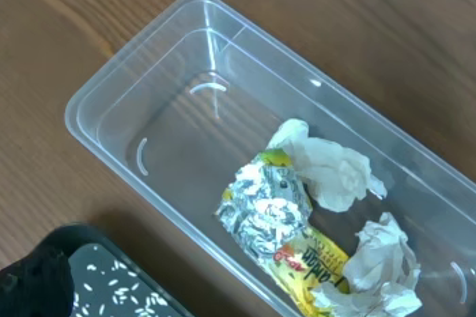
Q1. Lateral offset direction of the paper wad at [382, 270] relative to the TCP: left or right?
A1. right

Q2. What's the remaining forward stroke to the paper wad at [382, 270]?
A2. about 16.5 centimeters

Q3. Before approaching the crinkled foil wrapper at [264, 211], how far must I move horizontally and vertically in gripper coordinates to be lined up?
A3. left by 0.7 centimeters and down by 13.0 centimeters

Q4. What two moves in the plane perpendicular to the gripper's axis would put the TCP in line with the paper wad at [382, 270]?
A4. right by 7.8 centimeters and down by 16.9 centimeters

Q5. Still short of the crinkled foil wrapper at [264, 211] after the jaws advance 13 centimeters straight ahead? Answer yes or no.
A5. yes

